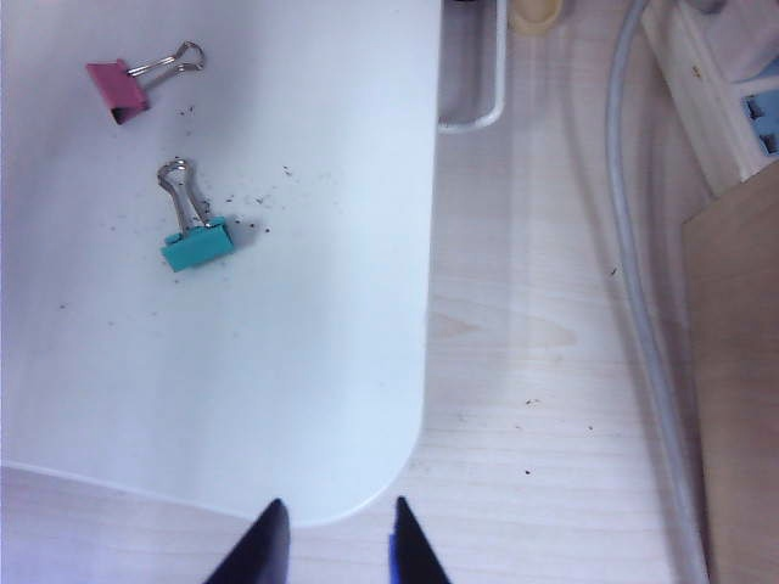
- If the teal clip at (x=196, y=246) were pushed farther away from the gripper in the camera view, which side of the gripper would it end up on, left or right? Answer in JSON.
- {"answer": "left"}
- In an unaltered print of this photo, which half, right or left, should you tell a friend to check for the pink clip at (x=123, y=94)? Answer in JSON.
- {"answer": "left"}
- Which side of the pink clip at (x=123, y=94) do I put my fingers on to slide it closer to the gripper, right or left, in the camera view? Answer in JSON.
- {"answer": "left"}
